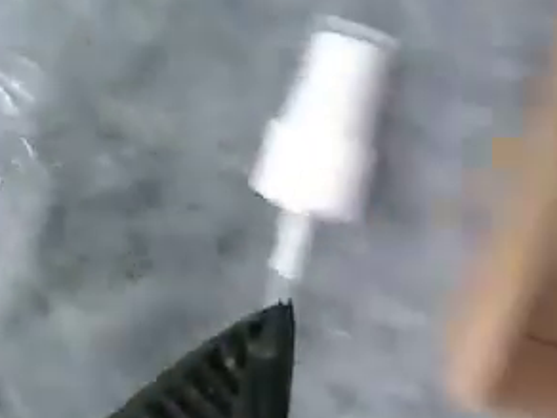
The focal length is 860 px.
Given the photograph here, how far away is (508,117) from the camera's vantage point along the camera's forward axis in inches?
7.95

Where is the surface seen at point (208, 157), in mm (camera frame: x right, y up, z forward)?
(-17, 13, 218)

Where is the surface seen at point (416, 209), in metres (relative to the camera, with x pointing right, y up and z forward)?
(0.034, 0.000, 0.210)

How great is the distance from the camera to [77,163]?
0.732 ft

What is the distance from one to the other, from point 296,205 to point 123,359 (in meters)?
0.064

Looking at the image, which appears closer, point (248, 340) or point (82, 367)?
point (248, 340)

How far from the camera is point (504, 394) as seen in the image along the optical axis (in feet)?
0.660

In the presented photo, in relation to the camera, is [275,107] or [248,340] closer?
[248,340]

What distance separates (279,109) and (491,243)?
2.43 inches

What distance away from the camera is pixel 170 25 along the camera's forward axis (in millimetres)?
212

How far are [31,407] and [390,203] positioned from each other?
0.111 metres

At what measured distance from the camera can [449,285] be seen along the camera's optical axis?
0.212 m

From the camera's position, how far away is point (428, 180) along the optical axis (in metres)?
0.208

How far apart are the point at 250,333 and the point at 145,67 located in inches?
4.24

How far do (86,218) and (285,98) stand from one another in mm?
60

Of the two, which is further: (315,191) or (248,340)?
(315,191)

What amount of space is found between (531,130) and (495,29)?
2.6 cm

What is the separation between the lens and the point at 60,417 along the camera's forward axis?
23.9 centimetres

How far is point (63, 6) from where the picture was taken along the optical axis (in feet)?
0.706

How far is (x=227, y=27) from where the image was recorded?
8.26 inches

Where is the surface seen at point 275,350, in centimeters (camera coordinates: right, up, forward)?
(0.0, -2.0, 12.2)
